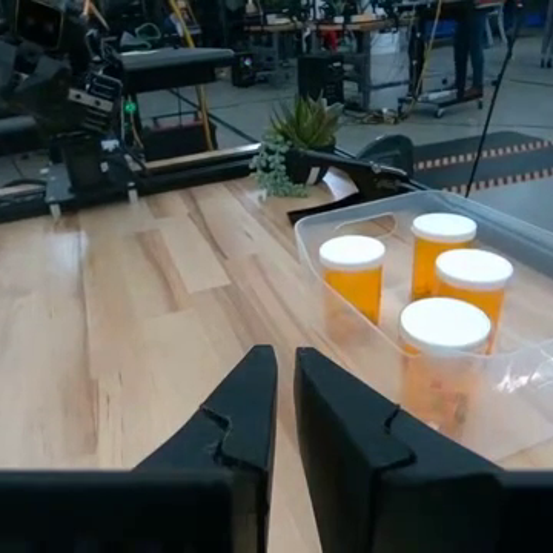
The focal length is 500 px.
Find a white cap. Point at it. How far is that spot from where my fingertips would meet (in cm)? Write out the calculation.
Where the fingertips would meet: pixel (292, 362), depth ≈ 10.9 cm
White cap: pixel (472, 269), depth ≈ 31.4 cm
Forward = object depth - fingertip depth = 31.4 - 10.9 = 20.5 cm
Right of the fingertips ≈ 13.5 cm
Down from the fingertips ≈ -2.4 cm
Distance = √(forward² + right² + down²) = √(20.5² + 13.5² + (-2.4)²) = 24.7 cm
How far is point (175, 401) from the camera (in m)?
0.34
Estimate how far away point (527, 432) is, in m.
0.28
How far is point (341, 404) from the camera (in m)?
0.08
